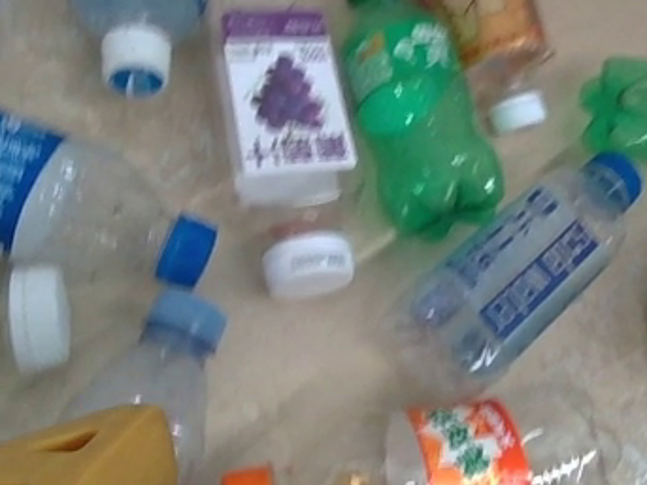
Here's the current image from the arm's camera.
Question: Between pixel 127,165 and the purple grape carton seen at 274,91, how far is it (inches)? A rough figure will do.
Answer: about 3 inches

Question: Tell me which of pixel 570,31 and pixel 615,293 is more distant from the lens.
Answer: pixel 570,31

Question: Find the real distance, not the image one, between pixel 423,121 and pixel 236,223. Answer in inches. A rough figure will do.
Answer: about 4 inches

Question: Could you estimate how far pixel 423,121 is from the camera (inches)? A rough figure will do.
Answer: about 14 inches

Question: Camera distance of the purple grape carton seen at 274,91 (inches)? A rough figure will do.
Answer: about 14 inches

